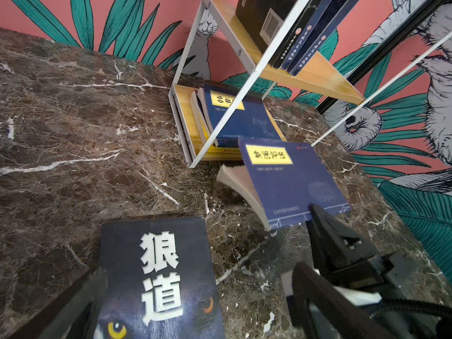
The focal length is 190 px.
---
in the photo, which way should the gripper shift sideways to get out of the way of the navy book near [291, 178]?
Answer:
Left
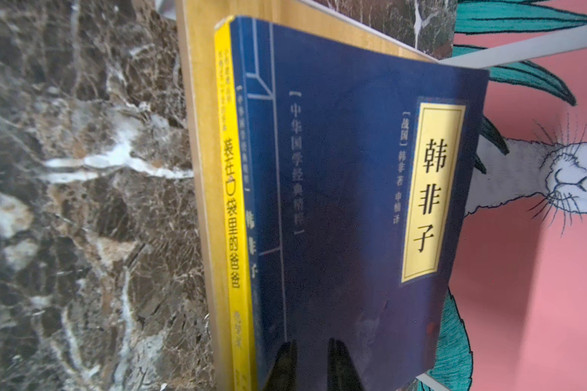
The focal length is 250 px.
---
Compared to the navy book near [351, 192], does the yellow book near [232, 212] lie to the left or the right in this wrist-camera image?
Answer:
Left
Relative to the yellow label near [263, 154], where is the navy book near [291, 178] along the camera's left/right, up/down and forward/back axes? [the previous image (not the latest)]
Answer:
0.042 metres right; 0.034 metres down; 0.005 metres back
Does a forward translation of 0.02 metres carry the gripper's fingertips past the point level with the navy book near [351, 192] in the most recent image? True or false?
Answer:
False
